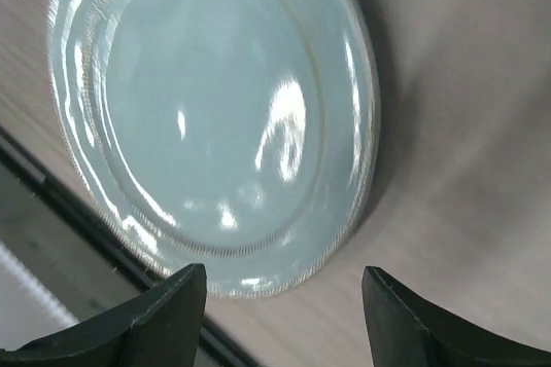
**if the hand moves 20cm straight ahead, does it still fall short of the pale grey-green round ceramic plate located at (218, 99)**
No.

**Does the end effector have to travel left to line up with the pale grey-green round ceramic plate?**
Yes.

